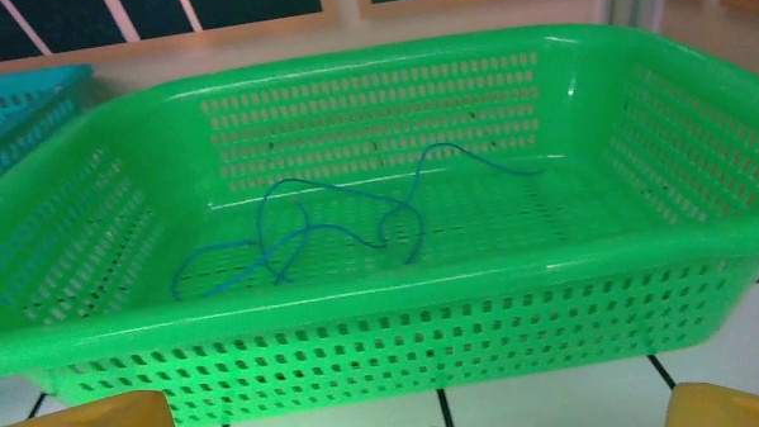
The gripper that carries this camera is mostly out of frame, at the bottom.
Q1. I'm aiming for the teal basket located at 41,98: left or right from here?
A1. My answer: left.

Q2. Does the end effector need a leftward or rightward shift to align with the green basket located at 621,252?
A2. From what I can see, right.

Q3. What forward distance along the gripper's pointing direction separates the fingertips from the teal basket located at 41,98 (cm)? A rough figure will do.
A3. Approx. 27 cm.

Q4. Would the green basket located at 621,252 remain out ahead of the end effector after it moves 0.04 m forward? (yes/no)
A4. Yes

